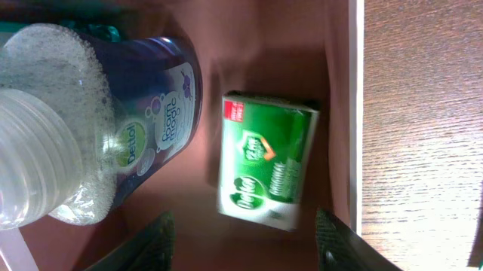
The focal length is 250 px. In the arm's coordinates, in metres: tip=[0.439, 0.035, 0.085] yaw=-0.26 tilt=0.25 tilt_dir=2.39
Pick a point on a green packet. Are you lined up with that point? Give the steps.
Green packet: pixel (269, 123)
Going straight down, the gripper lands at: (260, 165)
Offset right in the image: about 0.004 m
Offset up in the image: about 0.026 m
Image right, in the arm's axes = (cos(yaw), sin(yaw)) = (cos(-0.26), sin(-0.26)) = (0.966, -0.257)
Image up, in the arm's axes = (-sin(yaw), cos(yaw)) = (0.257, 0.966)
Move = offset right * image right + offset up * image up = 0.004 * (0.966, -0.257) + 0.026 * (0.257, 0.966) = (0.011, 0.024) m
New position = tip + move = (0.439, 0.035) + (0.011, 0.024) = (0.450, 0.059) m
Distance to move = sqrt(0.011^2 + 0.024^2) = 0.026 m
Lined up (within 0.02 m)? 0.026 >= 0.02, so no
